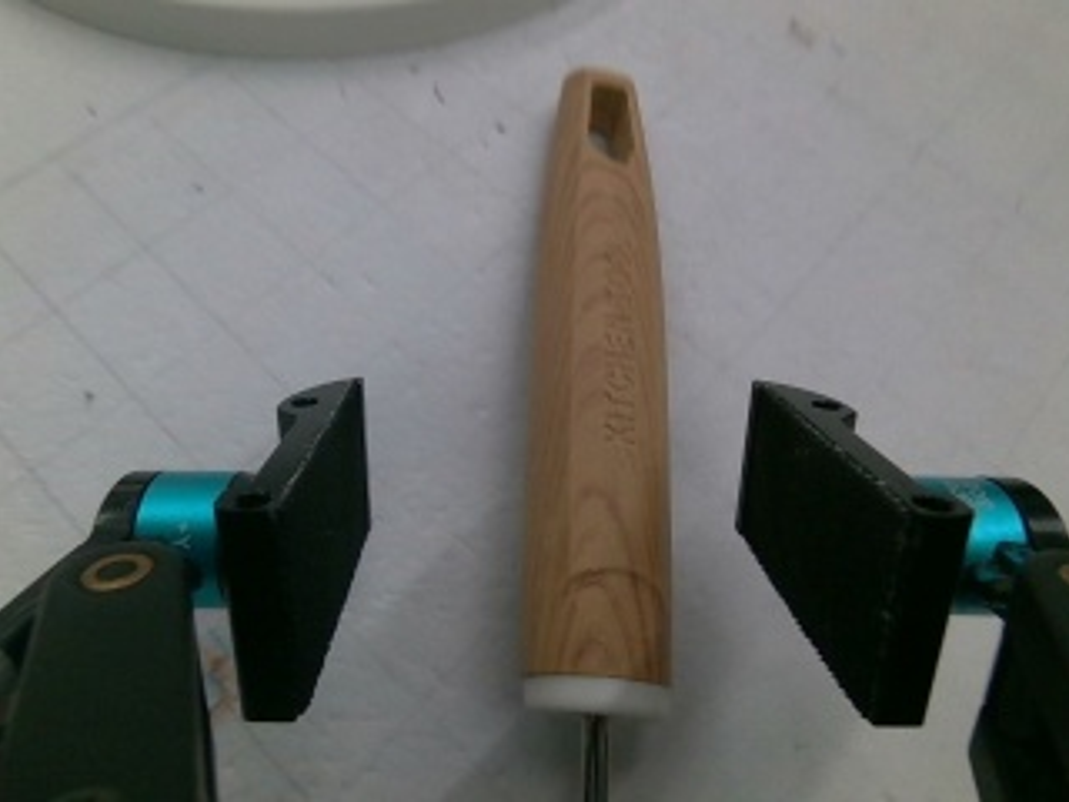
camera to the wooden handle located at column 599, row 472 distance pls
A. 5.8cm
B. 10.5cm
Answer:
B.
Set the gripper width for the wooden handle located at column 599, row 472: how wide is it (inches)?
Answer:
0.8in
